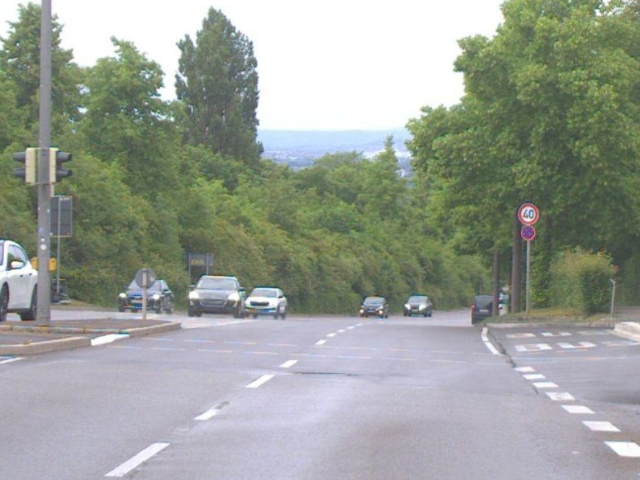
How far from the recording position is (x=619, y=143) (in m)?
78.4

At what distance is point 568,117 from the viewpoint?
7966 cm

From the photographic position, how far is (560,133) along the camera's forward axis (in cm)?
7991

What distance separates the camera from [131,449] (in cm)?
1998

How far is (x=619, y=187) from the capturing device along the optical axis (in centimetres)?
7983

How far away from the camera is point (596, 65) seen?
8013cm
